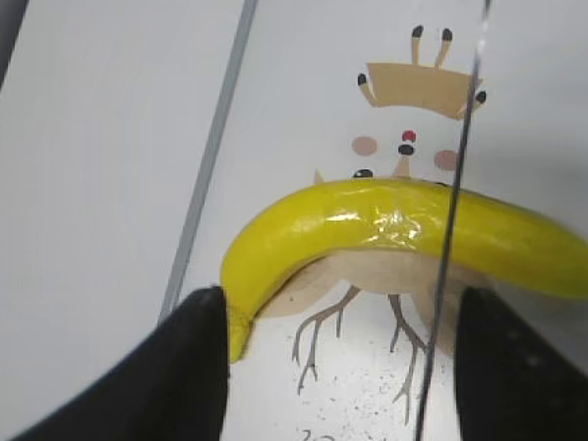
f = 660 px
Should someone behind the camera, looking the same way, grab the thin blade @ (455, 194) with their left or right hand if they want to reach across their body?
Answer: left
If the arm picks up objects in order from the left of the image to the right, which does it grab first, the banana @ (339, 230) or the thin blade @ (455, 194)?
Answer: the banana
